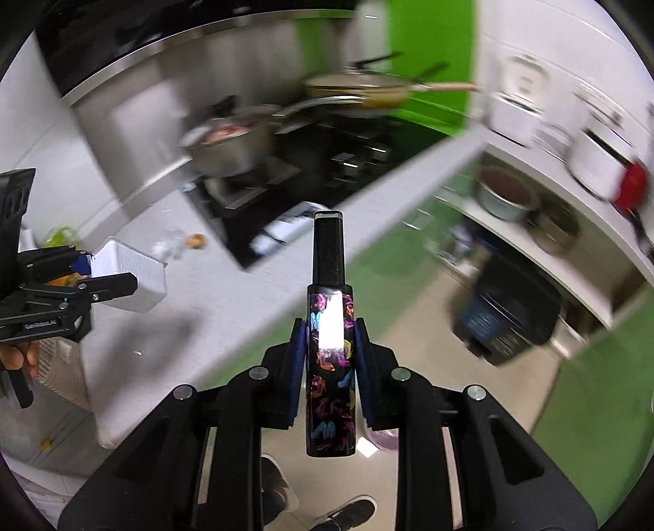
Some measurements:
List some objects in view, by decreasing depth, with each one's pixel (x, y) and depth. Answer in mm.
metal pot: [501, 193], 846 mm
black trash bin: [512, 308], 706 mm
black gas stove: [325, 162], 571 mm
metal pot: [231, 156], 419 mm
white plastic box: [115, 256], 150 mm

